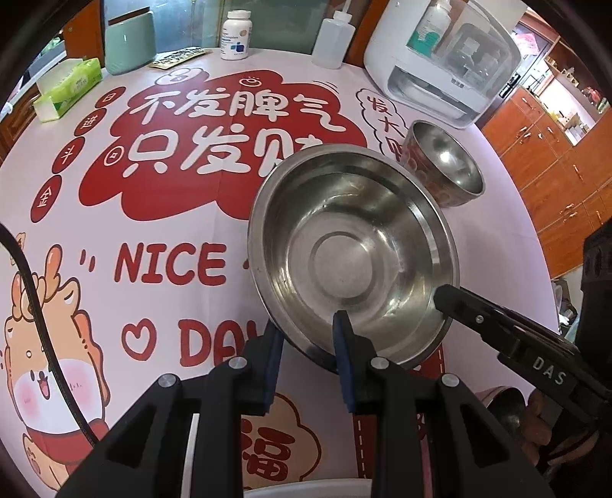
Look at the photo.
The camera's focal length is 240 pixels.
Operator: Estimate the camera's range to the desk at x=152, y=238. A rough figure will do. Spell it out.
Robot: Six inches.
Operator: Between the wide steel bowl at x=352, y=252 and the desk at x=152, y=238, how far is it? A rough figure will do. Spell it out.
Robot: Six inches.
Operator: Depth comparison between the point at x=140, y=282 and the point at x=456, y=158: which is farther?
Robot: The point at x=456, y=158.
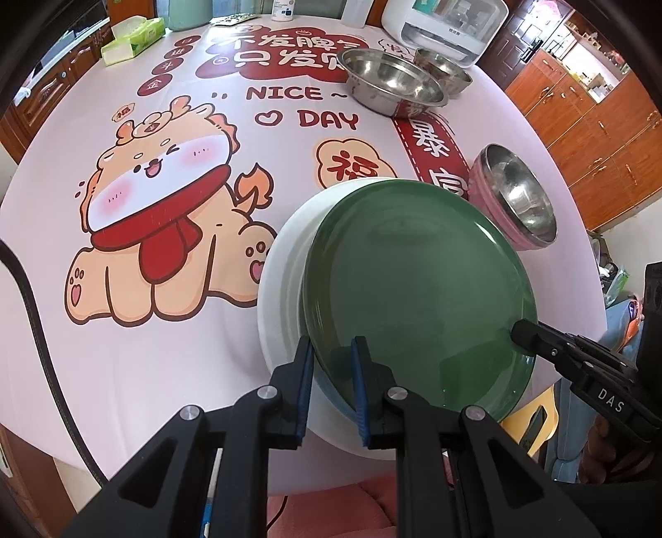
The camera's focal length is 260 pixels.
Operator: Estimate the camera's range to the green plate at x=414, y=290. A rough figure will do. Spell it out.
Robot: Six inches.
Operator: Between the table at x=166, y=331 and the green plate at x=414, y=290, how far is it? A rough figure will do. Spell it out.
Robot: Seven inches.
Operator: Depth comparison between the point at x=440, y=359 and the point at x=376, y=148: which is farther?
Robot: The point at x=376, y=148.
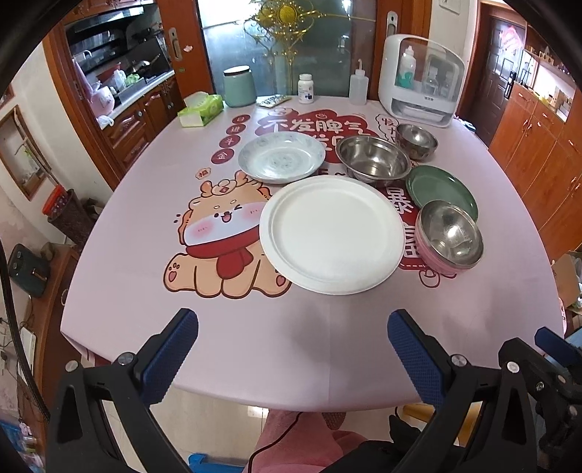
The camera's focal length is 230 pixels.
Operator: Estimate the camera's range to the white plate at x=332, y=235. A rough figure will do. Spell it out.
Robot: Fourteen inches.
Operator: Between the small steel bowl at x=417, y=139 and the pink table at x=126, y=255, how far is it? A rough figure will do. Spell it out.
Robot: Twenty-eight inches.
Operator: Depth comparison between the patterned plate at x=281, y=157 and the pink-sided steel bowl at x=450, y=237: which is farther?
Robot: The patterned plate.
